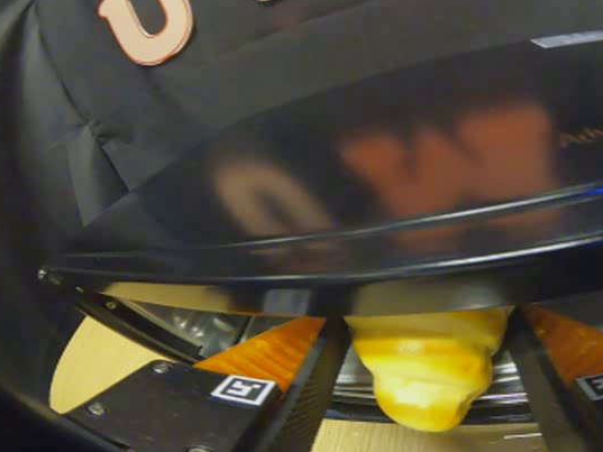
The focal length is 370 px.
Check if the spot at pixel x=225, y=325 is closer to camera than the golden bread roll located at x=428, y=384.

no

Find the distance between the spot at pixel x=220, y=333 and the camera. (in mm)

I'd say 226 mm.

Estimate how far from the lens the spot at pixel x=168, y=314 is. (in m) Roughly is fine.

The spot at pixel x=168, y=314 sits about 0.20 m away.

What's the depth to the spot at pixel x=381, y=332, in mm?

About 125 mm.

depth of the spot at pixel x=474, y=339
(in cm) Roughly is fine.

About 11 cm.

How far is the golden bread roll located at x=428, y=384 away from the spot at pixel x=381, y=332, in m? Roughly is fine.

0.03 m or so.

